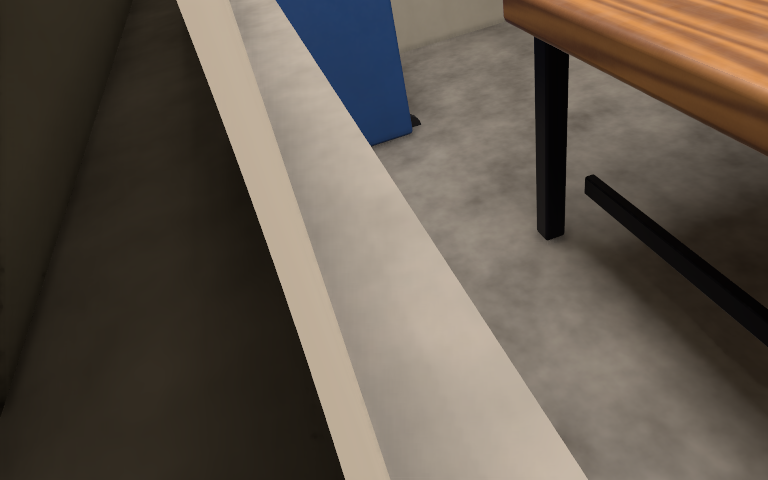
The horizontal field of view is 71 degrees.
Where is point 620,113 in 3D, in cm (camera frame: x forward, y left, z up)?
(231.7, -100.9, 54.0)

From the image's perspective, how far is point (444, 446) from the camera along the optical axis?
0.161m

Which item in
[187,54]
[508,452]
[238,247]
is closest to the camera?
[508,452]

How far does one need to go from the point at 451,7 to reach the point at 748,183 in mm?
2073

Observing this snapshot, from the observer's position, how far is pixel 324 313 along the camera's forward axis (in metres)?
0.065

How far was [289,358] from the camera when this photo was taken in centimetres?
19.9

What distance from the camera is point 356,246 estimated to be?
243mm

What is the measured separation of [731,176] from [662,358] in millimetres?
867

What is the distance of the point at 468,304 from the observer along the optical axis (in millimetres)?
203

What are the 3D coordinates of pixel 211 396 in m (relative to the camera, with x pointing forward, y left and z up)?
(0.192, 0.061, -0.055)

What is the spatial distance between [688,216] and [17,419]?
75.30 inches

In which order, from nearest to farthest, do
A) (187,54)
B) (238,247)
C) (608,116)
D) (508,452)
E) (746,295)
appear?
(508,452)
(238,247)
(187,54)
(746,295)
(608,116)

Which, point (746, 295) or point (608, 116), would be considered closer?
point (746, 295)

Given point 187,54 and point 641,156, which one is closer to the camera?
point 187,54

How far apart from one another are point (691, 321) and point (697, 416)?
0.957ft

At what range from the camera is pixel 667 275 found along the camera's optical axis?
5.162ft

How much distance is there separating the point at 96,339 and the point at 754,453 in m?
1.356

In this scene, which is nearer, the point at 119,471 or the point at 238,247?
the point at 119,471

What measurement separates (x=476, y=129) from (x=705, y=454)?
161.8 cm

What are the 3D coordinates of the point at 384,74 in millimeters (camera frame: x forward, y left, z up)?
(2309, -2, 704)

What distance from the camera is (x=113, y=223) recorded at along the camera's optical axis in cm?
29.9

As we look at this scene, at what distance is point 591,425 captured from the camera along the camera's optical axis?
1265 mm

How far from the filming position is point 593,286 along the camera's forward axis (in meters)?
1.594
